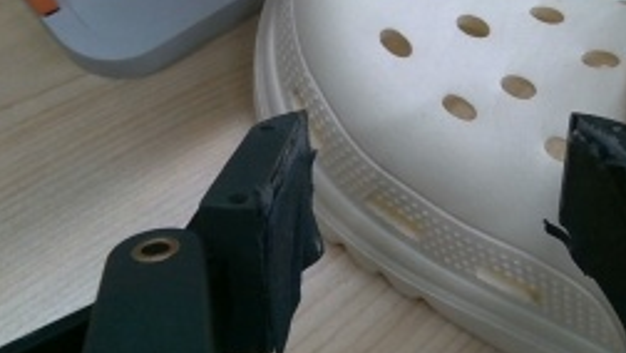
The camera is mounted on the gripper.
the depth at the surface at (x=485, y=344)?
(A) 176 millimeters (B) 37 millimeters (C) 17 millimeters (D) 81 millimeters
(A)
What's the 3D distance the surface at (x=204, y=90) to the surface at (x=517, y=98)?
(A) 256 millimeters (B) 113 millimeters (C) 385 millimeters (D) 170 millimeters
(B)
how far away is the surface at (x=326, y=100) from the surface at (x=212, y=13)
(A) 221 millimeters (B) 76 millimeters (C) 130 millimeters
(B)
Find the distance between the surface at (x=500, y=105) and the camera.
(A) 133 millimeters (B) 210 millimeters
(A)
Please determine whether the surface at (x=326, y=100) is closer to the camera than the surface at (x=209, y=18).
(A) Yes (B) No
(A)
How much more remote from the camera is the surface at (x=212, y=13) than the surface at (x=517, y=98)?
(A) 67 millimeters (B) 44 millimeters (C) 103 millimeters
(A)
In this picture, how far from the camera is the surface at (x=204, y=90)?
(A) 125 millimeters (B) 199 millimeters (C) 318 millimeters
(B)
